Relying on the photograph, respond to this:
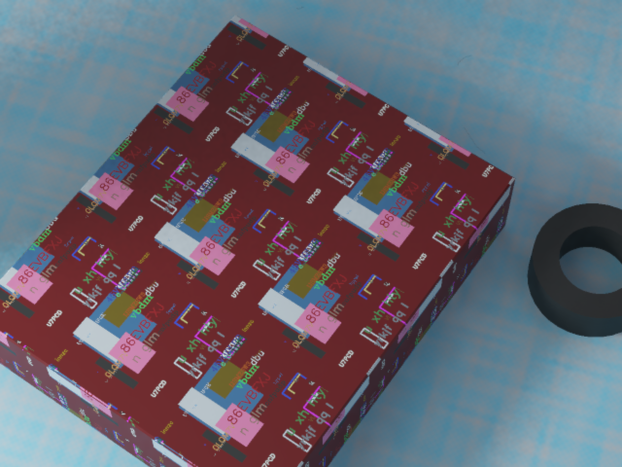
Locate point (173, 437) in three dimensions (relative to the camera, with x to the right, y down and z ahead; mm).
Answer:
(-53, 78, 618)

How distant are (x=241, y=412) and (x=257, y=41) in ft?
0.567

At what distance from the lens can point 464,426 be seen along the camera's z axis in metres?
0.665

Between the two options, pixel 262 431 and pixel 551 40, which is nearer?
pixel 262 431

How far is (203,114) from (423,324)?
0.129 metres

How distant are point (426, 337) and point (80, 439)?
0.151 metres

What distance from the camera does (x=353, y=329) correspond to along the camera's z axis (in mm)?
639

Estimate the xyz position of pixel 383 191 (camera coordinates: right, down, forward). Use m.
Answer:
(0.030, -0.018, 0.668)

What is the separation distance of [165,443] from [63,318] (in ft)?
0.222

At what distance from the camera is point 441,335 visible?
0.685 meters

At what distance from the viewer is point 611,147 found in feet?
2.389

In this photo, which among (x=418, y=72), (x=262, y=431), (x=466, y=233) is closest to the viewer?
(x=262, y=431)

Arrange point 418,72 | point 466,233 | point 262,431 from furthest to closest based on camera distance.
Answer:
point 418,72, point 466,233, point 262,431

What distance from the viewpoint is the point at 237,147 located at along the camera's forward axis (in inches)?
26.72

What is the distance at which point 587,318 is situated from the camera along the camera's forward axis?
66.9 centimetres

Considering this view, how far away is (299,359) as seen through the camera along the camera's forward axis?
0.633 metres

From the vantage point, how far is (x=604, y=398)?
2.201 feet

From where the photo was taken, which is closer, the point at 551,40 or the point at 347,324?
the point at 347,324

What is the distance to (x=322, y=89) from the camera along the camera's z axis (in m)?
0.692

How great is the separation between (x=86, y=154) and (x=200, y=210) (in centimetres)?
8.8

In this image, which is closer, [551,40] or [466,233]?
[466,233]

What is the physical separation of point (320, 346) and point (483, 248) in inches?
3.90

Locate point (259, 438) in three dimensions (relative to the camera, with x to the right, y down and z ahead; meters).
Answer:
(-0.020, 0.078, 0.617)
